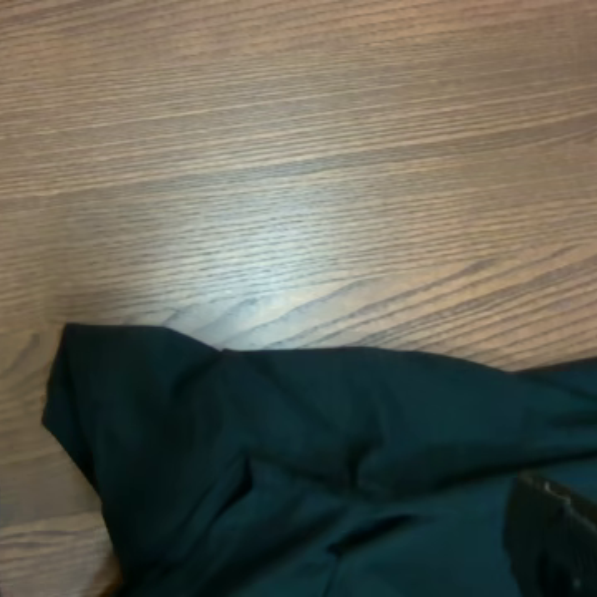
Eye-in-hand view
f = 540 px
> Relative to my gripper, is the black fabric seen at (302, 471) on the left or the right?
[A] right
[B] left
A
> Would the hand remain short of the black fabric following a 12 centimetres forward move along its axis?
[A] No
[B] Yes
B
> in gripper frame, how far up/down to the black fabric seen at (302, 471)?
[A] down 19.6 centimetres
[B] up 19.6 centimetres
A
